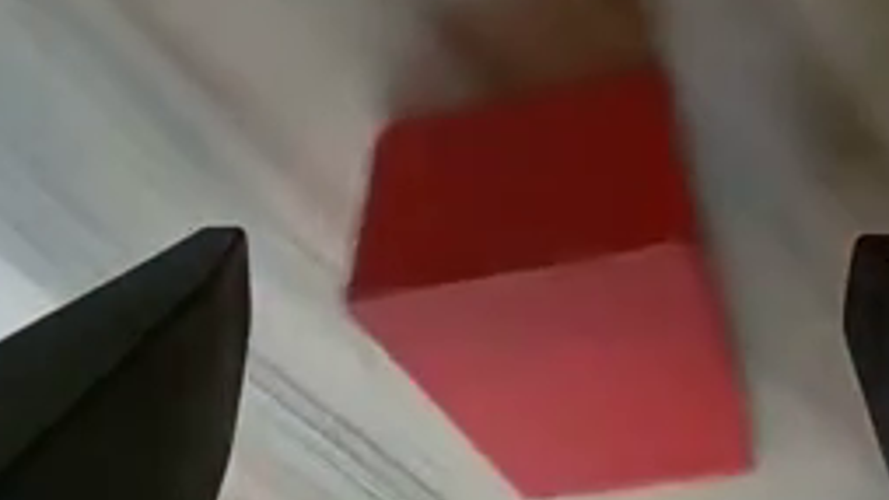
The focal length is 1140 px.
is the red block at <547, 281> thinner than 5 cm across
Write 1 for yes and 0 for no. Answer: 1
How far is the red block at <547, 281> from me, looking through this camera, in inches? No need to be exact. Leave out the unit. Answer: 4
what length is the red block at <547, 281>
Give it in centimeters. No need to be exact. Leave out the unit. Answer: 4
